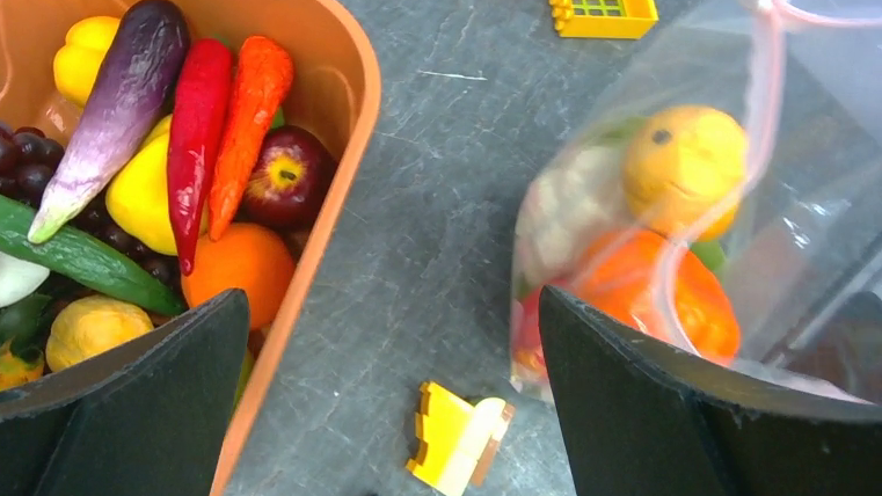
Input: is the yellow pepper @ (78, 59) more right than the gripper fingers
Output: No.
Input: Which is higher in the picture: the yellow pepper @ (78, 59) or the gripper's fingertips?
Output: The yellow pepper @ (78, 59).
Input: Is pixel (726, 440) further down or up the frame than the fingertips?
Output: Down.
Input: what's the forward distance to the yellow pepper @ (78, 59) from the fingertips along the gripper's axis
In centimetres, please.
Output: 23.4
